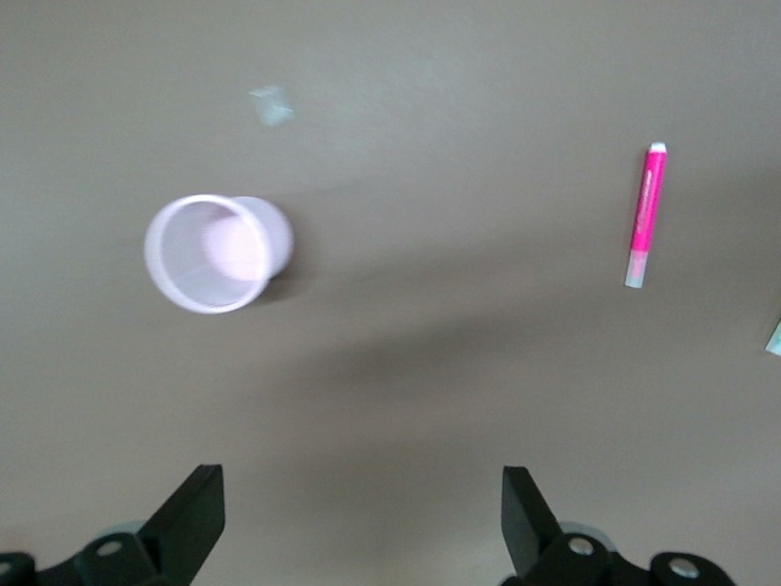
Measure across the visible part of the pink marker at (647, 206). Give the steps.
True size ≈ 13.3 cm
Edges: (633, 287), (659, 143)
Size in the image = √((659 - 633)² + (287 - 143)²) = 146 px
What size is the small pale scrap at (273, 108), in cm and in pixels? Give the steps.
True size ≈ 3.2 cm
Edges: (264, 88), (280, 124)
Size in the image = √((280 - 264)² + (124 - 88)²) = 39 px
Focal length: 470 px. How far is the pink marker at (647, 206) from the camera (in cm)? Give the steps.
Depth = focal length · true size / size in the image = 470 · 13.3 / 146 = 42.8 cm
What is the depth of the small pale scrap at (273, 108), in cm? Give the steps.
Depth = focal length · true size / size in the image = 470 · 3.2 / 39 = 38.6 cm
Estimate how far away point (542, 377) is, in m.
0.48
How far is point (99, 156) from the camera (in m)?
0.41
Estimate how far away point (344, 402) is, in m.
0.48
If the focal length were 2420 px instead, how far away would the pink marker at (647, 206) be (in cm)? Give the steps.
Depth = focal length · true size / size in the image = 2420 · 13.3 / 146 = 220.5 cm
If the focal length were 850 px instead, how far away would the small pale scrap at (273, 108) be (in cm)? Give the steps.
Depth = focal length · true size / size in the image = 850 · 3.2 / 39 = 69.7 cm
